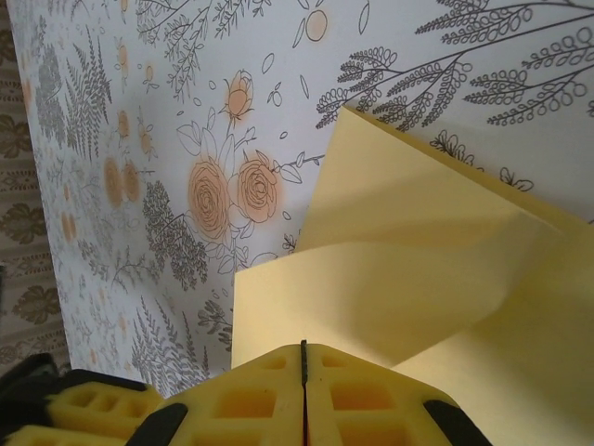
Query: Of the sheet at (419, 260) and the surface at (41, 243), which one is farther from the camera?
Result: Seen from the camera, of the surface at (41, 243) and the sheet at (419, 260) the further one is the surface at (41, 243).
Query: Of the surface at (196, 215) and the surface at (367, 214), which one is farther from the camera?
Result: Seen from the camera, of the surface at (367, 214) and the surface at (196, 215) the further one is the surface at (196, 215).
